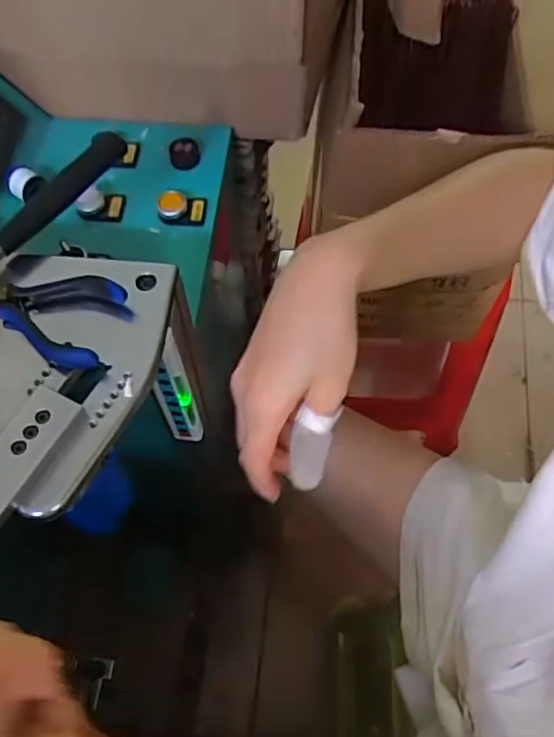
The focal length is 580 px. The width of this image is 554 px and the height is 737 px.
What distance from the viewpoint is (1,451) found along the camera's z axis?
1.129ft

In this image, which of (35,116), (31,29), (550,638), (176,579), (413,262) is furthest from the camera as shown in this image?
(176,579)

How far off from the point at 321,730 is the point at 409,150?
898 millimetres

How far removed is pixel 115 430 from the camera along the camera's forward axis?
1.219 feet

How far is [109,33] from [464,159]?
317mm

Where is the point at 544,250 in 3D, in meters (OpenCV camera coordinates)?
(0.171, -0.070, 0.400)

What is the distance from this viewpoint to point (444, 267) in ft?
1.370

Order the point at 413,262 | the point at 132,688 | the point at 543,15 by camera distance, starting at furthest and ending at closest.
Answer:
the point at 132,688, the point at 543,15, the point at 413,262

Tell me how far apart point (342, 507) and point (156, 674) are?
52.1 centimetres

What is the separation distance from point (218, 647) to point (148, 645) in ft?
0.401

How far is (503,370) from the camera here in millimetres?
1321

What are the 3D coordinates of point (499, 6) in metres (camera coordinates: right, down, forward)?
(0.257, -0.411, 0.769)

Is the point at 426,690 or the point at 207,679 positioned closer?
the point at 426,690

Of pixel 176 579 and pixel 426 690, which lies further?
pixel 176 579

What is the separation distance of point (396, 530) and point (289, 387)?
33.1 centimetres

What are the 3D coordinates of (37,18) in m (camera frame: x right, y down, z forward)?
(-0.205, -0.289, 0.534)

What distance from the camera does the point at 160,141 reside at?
62.3 centimetres

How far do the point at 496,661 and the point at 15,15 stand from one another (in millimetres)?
633

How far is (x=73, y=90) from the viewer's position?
60.4 centimetres

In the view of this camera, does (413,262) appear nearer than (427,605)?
Yes

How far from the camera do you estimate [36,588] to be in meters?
0.871

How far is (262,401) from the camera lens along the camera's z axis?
34.2 centimetres

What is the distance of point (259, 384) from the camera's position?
0.340 metres
